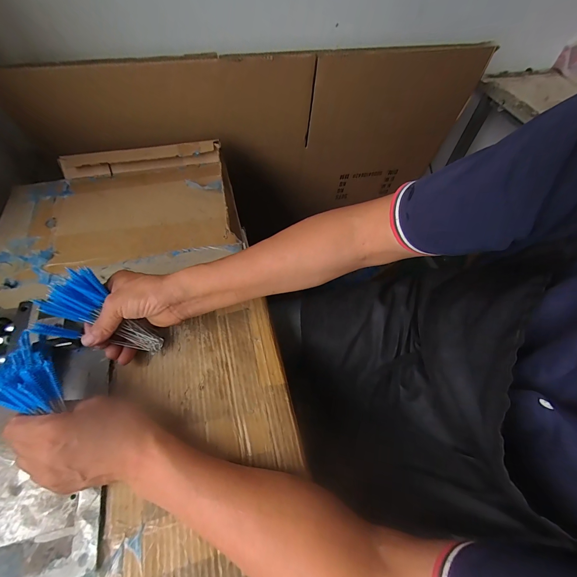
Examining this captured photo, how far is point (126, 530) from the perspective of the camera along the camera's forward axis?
0.29m

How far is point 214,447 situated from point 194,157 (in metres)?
0.55

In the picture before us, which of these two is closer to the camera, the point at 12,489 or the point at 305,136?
the point at 12,489

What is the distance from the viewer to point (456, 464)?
0.38m

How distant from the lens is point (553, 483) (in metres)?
0.20

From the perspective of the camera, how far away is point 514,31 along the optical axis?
66.8 cm

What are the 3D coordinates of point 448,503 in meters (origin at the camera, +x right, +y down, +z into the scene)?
(0.205, 0.274, 0.367)

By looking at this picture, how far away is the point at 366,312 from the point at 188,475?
13.43 inches

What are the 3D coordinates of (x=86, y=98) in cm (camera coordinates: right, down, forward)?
(-40.0, -37.5, 56.8)

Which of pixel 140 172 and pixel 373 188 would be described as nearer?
pixel 140 172

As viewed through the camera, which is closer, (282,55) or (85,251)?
(85,251)

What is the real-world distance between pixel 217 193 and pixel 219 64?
9.69 inches

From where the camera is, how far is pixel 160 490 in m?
0.27

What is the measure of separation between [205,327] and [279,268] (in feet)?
0.49

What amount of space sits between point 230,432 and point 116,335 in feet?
0.60

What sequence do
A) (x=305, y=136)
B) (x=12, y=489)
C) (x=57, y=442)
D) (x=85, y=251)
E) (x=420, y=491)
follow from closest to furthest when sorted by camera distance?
(x=57, y=442) → (x=12, y=489) → (x=420, y=491) → (x=85, y=251) → (x=305, y=136)

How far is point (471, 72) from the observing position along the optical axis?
70.4cm

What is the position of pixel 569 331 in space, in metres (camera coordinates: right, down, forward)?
(0.191, 0.029, 0.196)

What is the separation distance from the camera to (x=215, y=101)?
64.0cm

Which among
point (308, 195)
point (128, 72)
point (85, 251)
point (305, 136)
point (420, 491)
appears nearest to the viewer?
point (420, 491)

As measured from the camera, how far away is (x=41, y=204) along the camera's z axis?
1.752 ft

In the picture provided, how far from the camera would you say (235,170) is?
841mm

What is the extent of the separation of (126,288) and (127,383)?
0.415 ft
